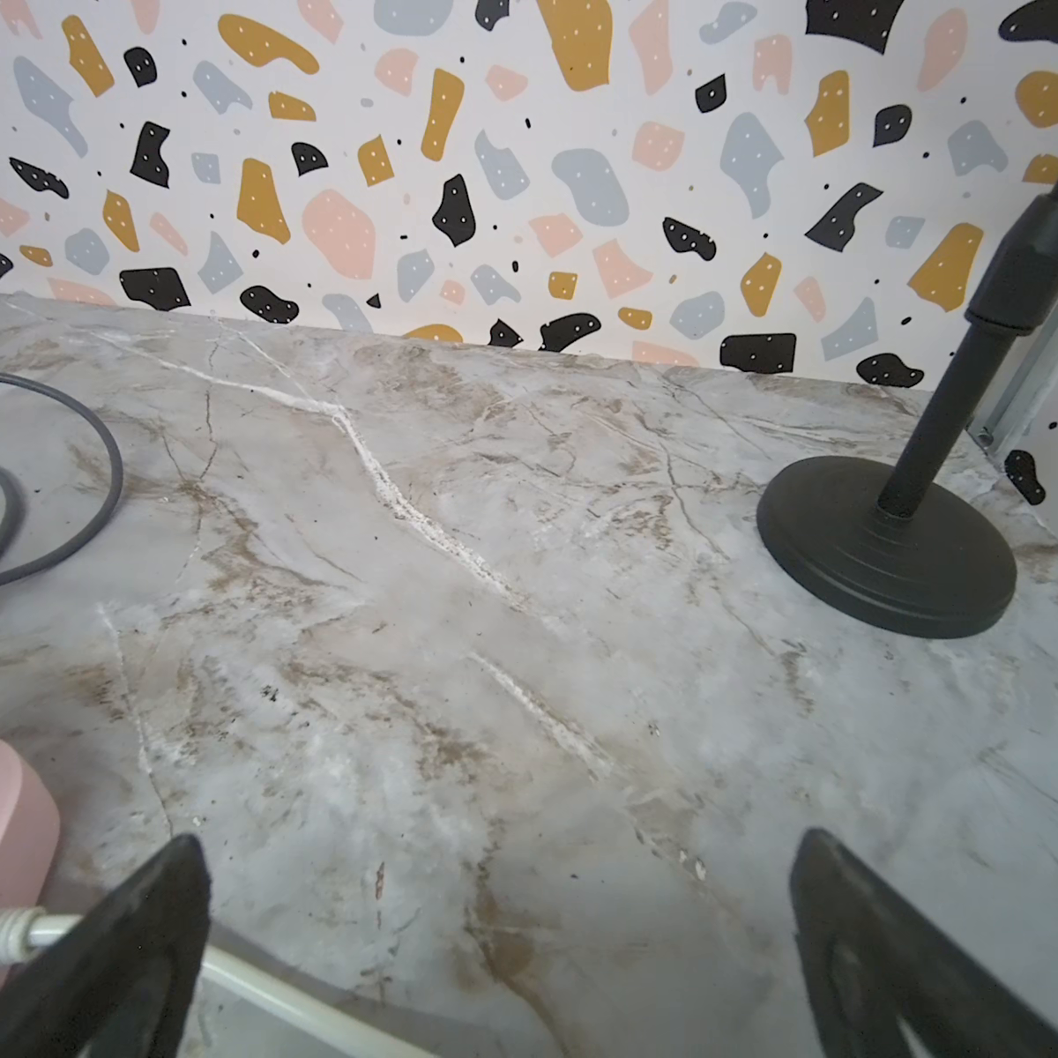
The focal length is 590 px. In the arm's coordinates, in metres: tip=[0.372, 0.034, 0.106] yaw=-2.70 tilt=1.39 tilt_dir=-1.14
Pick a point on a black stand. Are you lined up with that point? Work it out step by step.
Black stand: pixel (882, 541)
Spot straight below the gripper: (482, 1048)
Error right in the image ~ 0.179 m
Error up in the image ~ 0.172 m
Image right, in the arm's axes = (cos(yaw), sin(yaw)) = (cos(-2.70), sin(-2.70)) = (-0.904, -0.427)
Image up, in the arm's axes = (-sin(yaw), cos(yaw)) = (0.427, -0.904)
Move = error right * image right + error up * image up = 0.179 * (-0.904, -0.427) + 0.172 * (0.427, -0.904) = (-0.088, -0.232) m
New position = tip + move = (0.372, 0.034) + (-0.088, -0.232) = (0.284, -0.198) m
Distance to move = sqrt((-0.088)**2 + (-0.232)**2) = 0.248 m
Lined up (within 0.02 m)? 0.248 >= 0.02, so no
